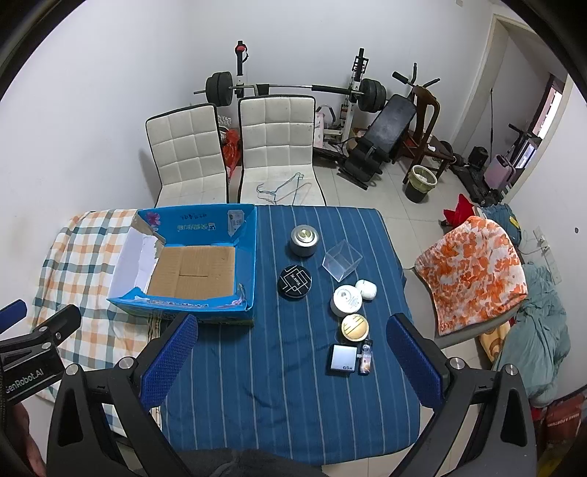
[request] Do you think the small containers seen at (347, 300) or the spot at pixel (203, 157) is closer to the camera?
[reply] the small containers seen at (347, 300)
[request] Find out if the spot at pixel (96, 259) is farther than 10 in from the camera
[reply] yes
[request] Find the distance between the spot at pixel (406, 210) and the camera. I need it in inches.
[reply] 67.2 in
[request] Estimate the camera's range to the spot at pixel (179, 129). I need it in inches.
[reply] 39.6 in
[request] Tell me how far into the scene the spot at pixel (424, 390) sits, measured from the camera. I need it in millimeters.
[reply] 66 mm
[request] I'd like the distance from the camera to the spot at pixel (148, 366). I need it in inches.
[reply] 2.6 in
